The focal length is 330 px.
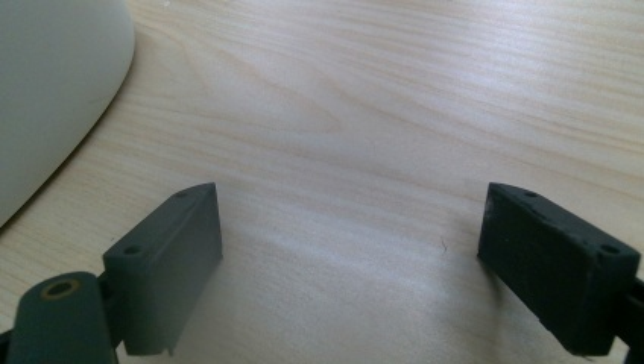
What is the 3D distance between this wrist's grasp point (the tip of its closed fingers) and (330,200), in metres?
0.017

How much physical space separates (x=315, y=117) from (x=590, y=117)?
0.383ft

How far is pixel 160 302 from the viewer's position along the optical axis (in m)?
0.066

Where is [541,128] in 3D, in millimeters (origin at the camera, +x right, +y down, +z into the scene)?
(92, -22, 137)

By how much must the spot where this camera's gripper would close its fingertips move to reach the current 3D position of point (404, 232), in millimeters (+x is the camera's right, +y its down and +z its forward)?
(22, 12, 9)

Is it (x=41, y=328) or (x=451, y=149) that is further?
(x=451, y=149)

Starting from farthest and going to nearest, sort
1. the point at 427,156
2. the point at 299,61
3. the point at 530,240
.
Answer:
the point at 299,61
the point at 427,156
the point at 530,240

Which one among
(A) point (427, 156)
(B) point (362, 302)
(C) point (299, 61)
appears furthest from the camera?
(C) point (299, 61)

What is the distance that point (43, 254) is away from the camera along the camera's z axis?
0.128 meters

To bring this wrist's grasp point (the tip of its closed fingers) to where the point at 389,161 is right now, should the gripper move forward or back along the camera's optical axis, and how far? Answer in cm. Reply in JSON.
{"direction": "forward", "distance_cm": 2.2}

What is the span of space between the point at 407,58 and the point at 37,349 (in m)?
0.162

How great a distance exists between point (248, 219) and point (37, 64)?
0.318 ft

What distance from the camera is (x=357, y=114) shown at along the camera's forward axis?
0.479ft

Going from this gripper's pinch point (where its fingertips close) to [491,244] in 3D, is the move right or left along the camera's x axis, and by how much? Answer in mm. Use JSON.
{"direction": "right", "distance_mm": 38}

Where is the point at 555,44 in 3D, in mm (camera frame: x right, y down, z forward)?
(113, -66, 158)

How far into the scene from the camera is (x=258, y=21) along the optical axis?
176 mm

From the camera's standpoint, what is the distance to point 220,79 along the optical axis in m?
0.160

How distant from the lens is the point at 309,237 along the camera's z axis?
0.404ft

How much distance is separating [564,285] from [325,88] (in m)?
0.118

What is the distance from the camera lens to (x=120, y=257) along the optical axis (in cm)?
6.2

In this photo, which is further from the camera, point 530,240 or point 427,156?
point 427,156

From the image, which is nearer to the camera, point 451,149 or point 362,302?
point 362,302

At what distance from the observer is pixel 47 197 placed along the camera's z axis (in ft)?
0.454

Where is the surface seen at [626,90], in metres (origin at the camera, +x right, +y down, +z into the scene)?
(0.134, -0.040, 0.144)

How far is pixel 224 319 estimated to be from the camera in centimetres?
11.2

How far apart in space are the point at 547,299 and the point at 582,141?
0.095 metres

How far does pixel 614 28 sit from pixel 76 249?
0.262 metres
